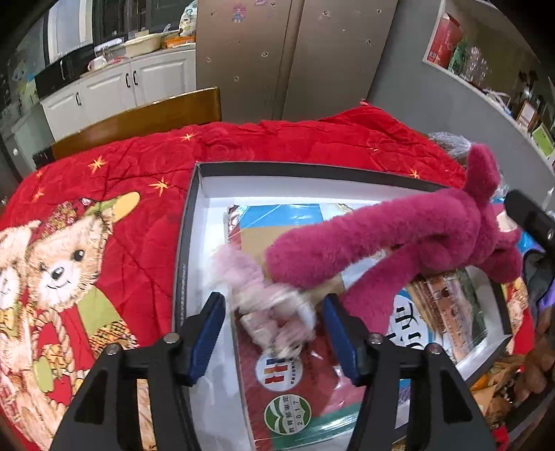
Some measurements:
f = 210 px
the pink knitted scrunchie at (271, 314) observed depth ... 4.5 in
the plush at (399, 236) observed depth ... 4.0 in
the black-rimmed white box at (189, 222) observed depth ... 5.3 in
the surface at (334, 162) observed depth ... 9.6 in
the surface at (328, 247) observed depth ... 4.2 in
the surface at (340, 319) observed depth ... 3.6 in
